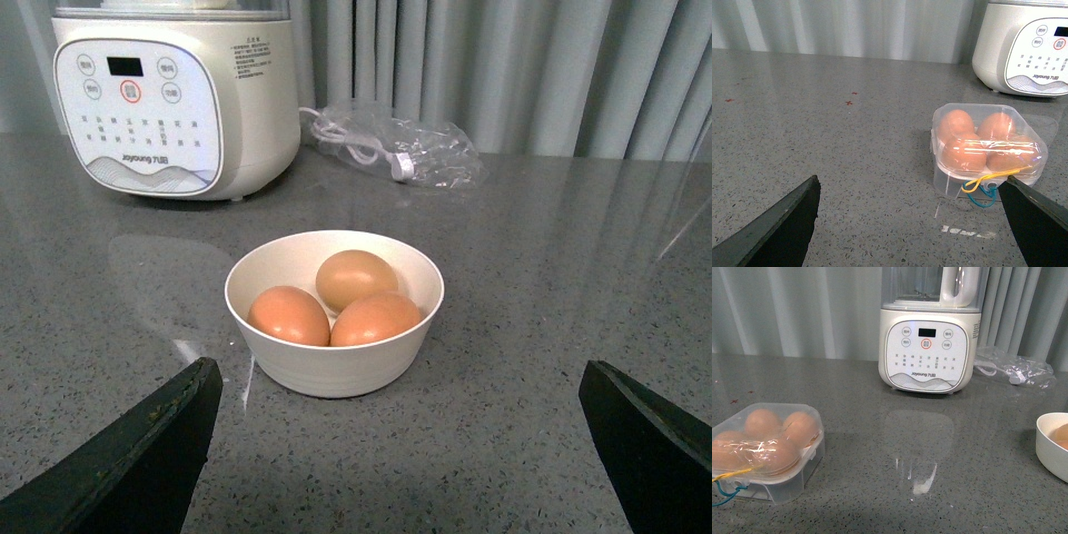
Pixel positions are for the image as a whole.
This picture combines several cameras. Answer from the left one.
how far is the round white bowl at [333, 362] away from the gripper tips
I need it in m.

0.104 m

